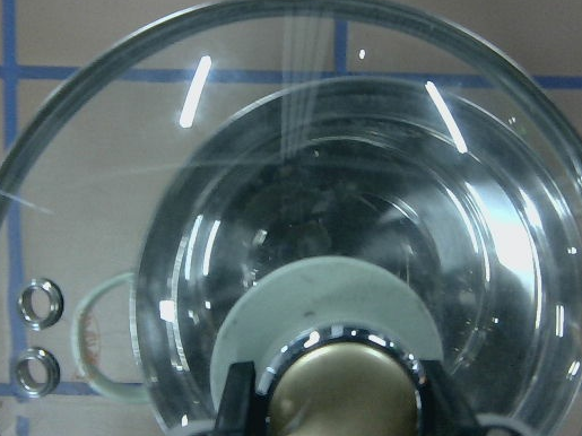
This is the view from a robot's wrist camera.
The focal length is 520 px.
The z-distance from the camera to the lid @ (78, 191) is thirty-nine centimetres.
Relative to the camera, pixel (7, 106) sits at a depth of thirty-eight centimetres.
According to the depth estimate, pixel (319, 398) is thirteen centimetres from the camera.
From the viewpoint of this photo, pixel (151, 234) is twenty-four centimetres away.
